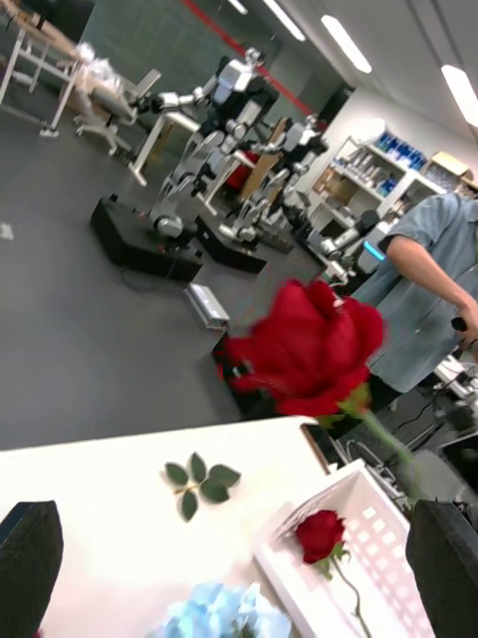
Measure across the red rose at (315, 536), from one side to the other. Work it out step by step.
Physical span: about 7.4 cm
Edge pixels: (300, 542), (343, 528)
Apparent span = sqrt((343 - 300)^2 + (542 - 528)^2) = 45 px
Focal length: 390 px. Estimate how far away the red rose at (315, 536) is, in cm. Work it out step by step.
Depth = focal length * physical span / apparent span = 390 * 7.4 / 45 = 64.1 cm
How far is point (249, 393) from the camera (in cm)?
213.0
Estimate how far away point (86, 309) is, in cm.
204.6
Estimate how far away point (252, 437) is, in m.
0.809
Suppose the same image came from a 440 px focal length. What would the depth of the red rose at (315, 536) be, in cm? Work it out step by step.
Depth = focal length * physical span / apparent span = 440 * 7.4 / 45 = 72.4 cm
